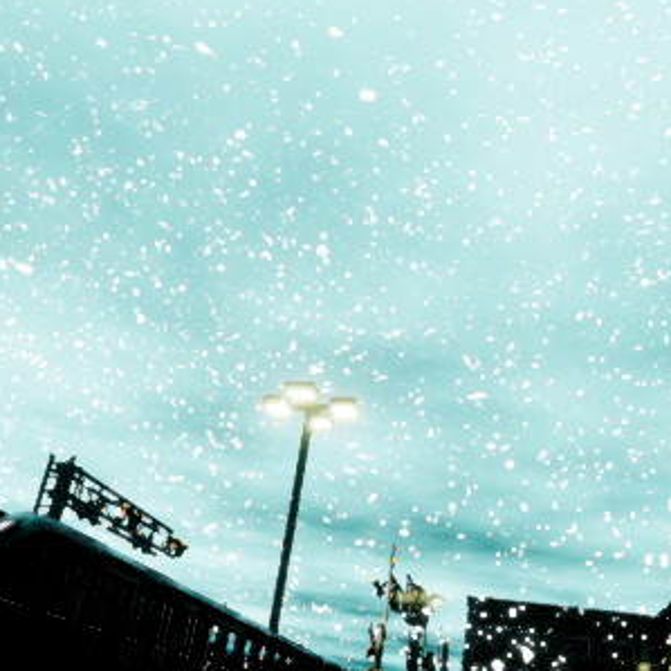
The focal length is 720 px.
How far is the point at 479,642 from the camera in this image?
59374 millimetres

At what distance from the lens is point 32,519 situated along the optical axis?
758 mm

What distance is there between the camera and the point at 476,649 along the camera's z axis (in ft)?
194

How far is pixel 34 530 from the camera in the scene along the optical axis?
2.48 ft

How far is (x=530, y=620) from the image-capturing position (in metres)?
59.4
